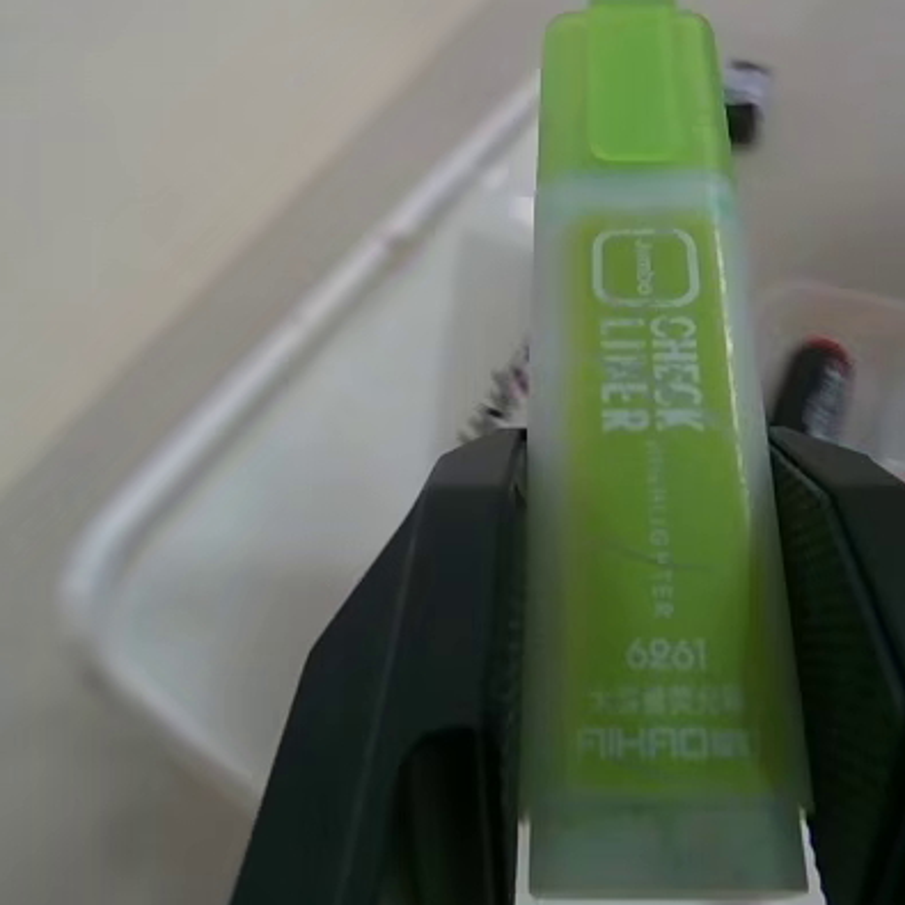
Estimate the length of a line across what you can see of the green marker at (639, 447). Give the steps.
Real size ≈ 2.3 cm
Endpoints: (530, 447), (768, 447)
Apparent size = 768 - 530 = 238 px
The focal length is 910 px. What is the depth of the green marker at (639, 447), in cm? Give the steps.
Depth = focal length * real size / apparent size = 910 * 2.3 / 238 = 8.8 cm
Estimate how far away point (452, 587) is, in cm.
6.7
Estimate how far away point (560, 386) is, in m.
0.090
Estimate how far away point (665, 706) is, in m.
0.075
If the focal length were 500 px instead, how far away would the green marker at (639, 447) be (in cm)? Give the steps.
Depth = focal length * real size / apparent size = 500 * 2.3 / 238 = 4.8 cm
